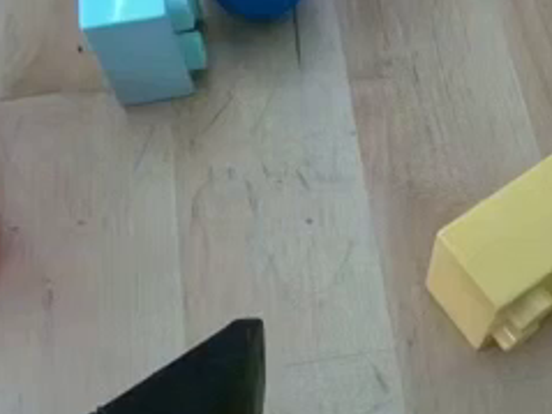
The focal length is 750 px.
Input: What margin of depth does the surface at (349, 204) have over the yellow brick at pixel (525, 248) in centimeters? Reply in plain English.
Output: The surface at (349, 204) is more remote from the camera than the yellow brick at pixel (525, 248) by 4.3 centimetres.
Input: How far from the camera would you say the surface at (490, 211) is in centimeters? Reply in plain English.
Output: The surface at (490, 211) is at a depth of 14.0 centimetres.
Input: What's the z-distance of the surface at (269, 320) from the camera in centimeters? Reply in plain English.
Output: The surface at (269, 320) is at a depth of 16.9 centimetres.
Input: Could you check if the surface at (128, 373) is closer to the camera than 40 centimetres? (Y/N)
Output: Y
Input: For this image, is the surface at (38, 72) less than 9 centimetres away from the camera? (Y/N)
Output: N
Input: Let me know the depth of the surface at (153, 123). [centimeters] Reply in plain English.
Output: The distance between the lens and the surface at (153, 123) is 19.4 centimetres.
